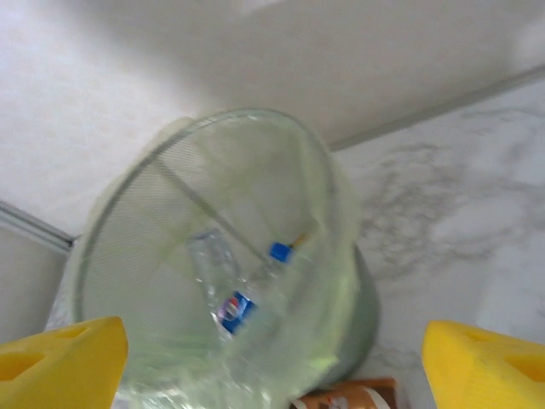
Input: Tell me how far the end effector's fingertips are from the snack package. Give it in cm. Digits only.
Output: 32.6
